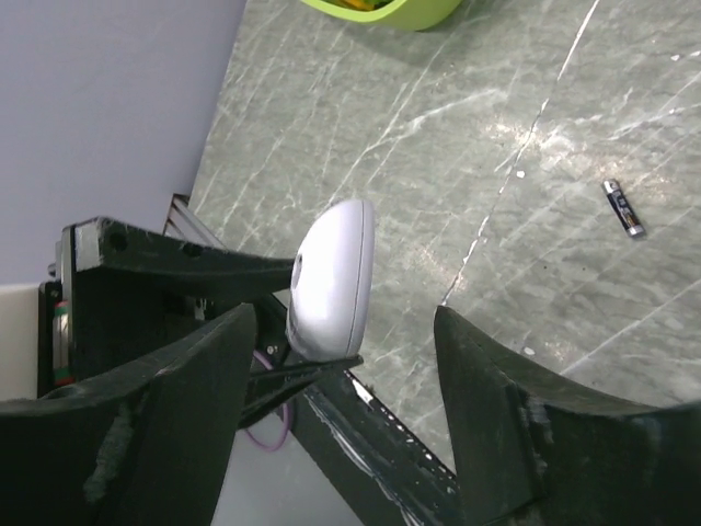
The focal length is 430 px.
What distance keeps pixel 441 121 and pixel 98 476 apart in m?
0.395

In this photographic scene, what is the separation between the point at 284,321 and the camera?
1.766 ft

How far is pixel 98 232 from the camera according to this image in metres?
0.165

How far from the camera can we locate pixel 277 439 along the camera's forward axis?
54.1cm

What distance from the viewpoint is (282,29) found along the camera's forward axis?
1.889ft

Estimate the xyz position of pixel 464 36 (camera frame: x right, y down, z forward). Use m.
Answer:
(0.097, -0.204, 0.390)

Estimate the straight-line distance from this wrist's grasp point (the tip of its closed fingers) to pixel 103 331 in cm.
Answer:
9.5

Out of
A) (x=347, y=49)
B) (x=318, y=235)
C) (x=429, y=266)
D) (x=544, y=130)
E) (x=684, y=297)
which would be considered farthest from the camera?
(x=347, y=49)

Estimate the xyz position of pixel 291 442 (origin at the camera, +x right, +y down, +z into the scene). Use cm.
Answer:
(-8.1, 22.1, 52.3)

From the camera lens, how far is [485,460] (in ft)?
0.286

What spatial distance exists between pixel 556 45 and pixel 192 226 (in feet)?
1.927

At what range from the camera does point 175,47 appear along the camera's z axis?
2.107 feet

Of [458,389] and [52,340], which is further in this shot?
[52,340]

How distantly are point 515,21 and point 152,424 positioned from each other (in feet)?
1.318

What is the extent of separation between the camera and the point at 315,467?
49.4 centimetres

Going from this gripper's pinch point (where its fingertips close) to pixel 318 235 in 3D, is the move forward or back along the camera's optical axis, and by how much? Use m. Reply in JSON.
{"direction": "forward", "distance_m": 0.040}

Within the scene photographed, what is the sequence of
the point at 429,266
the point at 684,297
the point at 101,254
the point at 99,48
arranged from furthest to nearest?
the point at 99,48 → the point at 429,266 → the point at 684,297 → the point at 101,254

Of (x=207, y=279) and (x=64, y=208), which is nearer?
(x=207, y=279)

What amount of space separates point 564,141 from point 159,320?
1.006ft

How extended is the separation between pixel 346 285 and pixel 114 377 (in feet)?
0.349

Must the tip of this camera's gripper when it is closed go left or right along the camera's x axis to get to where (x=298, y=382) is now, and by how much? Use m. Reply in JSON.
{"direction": "left", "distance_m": 0.023}

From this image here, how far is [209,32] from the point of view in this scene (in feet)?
2.172

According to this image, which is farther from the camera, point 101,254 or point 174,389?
point 101,254

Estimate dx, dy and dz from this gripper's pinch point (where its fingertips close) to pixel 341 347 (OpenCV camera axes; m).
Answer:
(-0.002, 0.021, 0.044)

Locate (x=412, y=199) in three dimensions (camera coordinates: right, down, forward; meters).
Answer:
(0.053, -0.059, 0.422)

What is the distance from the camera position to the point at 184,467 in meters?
0.090

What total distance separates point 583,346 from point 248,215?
457 mm
